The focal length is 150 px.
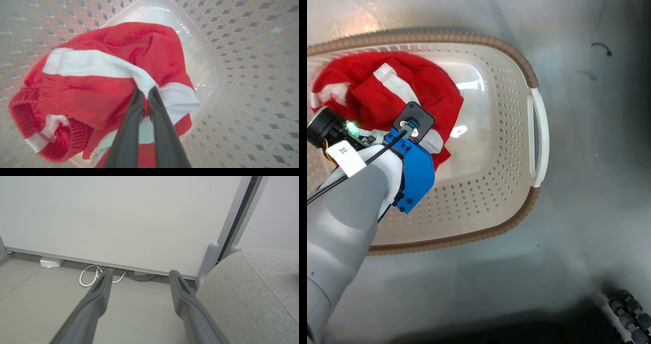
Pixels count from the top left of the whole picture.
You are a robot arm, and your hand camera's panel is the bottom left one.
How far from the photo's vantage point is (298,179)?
41.8 centimetres

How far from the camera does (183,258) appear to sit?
59.0cm

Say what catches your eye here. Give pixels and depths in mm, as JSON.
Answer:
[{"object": "rounded grey seat", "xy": [249, 303], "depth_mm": 180}, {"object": "whiteboard", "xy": [102, 211], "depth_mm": 524}]

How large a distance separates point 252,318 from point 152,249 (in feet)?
1.457

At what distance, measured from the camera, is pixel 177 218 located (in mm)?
514

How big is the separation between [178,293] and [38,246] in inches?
29.91

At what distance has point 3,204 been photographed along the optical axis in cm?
54.3

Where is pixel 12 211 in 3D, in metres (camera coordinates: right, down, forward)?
(-0.562, -0.201, 0.554)

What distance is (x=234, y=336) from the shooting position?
0.172m

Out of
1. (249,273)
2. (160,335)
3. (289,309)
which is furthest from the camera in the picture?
(160,335)

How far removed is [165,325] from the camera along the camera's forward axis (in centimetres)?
48.9

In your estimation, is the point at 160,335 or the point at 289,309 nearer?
the point at 289,309

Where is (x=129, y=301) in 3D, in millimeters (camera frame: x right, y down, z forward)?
(-79, 166, 561)

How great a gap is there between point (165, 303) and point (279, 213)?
49.2 centimetres

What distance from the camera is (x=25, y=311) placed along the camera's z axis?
45.5 centimetres

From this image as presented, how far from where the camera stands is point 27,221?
1.874 feet

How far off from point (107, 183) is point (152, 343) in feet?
1.741

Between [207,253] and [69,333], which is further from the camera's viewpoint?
[207,253]
